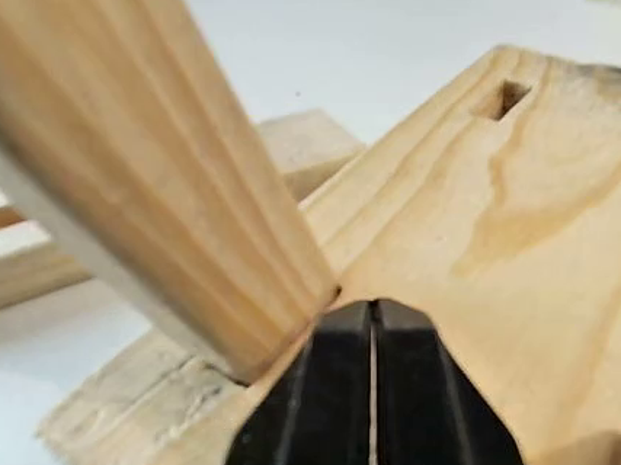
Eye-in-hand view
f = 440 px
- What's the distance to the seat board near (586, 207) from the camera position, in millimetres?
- 130 millimetres.
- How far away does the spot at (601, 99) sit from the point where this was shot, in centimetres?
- 17.3 centimetres.
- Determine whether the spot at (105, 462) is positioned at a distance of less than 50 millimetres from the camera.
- No.
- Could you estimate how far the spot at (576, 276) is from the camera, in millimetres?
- 112 millimetres.
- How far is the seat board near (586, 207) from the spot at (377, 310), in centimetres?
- 8.4 centimetres.
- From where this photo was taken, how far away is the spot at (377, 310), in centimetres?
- 9.0 centimetres.
